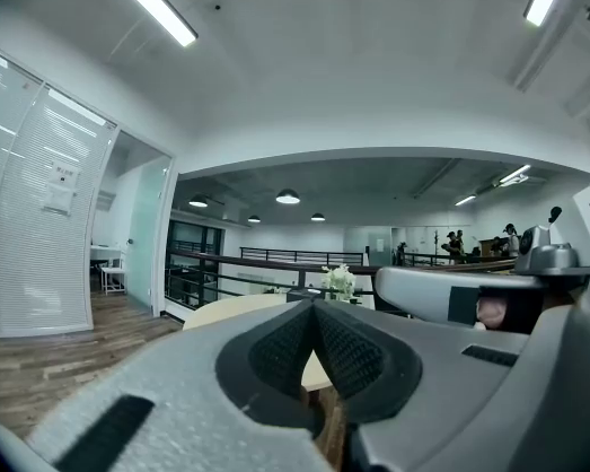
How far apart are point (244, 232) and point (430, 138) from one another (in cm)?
807.6

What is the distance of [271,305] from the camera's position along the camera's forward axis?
1142 millimetres

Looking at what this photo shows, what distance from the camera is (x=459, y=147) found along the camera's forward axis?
112.8 cm

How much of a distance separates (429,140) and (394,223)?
5.715 metres

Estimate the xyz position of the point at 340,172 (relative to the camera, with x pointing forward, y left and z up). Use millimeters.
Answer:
(4757, -1348, 1913)

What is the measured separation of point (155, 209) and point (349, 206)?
632.6 cm

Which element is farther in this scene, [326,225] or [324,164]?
[326,225]

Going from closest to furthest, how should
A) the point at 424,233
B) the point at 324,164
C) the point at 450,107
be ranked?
1. the point at 450,107
2. the point at 324,164
3. the point at 424,233

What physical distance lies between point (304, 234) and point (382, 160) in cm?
452.5

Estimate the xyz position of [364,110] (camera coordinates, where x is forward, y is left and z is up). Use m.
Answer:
(1.467, -0.752, 1.370)

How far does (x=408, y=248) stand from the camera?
6380mm

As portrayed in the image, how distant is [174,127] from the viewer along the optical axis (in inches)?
79.27

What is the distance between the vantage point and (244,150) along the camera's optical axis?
194.4 cm

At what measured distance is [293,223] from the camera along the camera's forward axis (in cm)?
735.0

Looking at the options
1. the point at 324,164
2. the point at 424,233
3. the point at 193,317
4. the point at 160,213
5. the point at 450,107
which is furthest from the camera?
the point at 424,233

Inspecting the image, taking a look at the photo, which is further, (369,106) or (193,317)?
(369,106)

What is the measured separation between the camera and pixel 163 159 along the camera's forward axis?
2.121m

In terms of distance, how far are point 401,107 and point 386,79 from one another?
19.15 inches

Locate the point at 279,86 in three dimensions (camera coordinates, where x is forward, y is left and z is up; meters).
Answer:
(1.866, 0.265, 2.080)

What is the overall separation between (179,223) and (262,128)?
226.40 inches

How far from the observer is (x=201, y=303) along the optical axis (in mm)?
2086

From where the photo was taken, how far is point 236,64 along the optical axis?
167.9cm

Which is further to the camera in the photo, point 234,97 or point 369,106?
point 234,97
